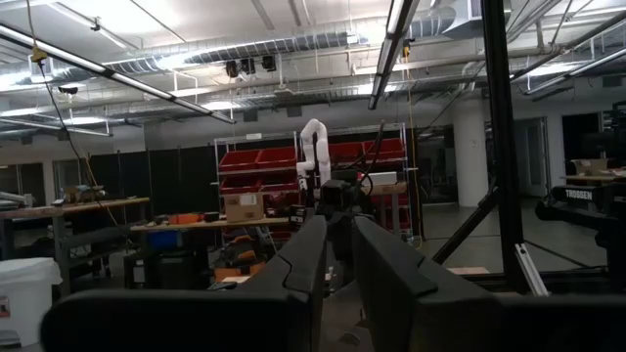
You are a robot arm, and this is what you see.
Say the depth of pixel x=60, y=234. Use a full sentence.
Answer:
Relative to the camera, pixel x=60, y=234 sits at a depth of 3.03 m.
Which of pixel x=434, y=220 or pixel x=231, y=45 is the shorter distance from the camera? Use a full sentence.
Answer:
From the camera's viewpoint, the closer of pixel x=434, y=220 and pixel x=231, y=45 is pixel x=231, y=45.
Say the depth of pixel x=211, y=26. Use a full sentence.
Answer:
Pixel x=211, y=26 sits 3.44 m from the camera.
